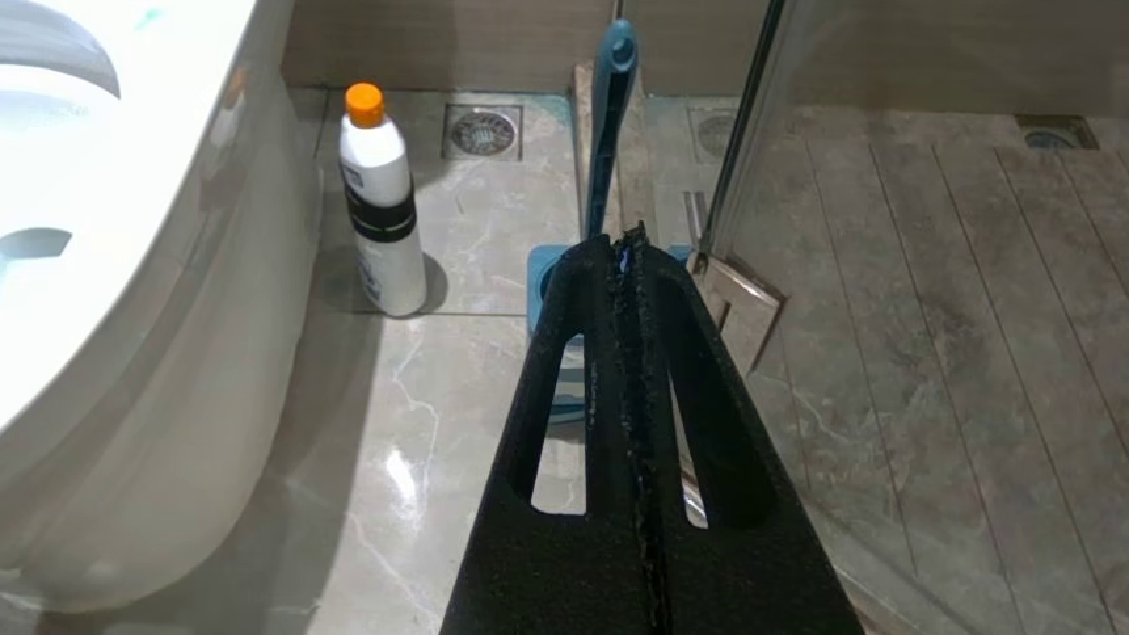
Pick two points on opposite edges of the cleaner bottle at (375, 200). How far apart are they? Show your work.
Actual size ≈ 6.4 cm
Opposite edges: (347, 205), (415, 194)
Apparent size = √((415 − 347)² + (205 − 194)²) = 69 px
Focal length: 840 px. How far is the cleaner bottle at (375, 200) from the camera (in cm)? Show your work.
Depth = focal length × actual size ÷ apparent size = 840 × 6.4 ÷ 69 = 77.9 cm
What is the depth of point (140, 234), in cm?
44.1
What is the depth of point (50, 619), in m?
0.706
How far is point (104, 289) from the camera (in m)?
0.418
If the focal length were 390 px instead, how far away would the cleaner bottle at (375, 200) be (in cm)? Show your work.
Depth = focal length × actual size ÷ apparent size = 390 × 6.4 ÷ 69 = 36.2 cm
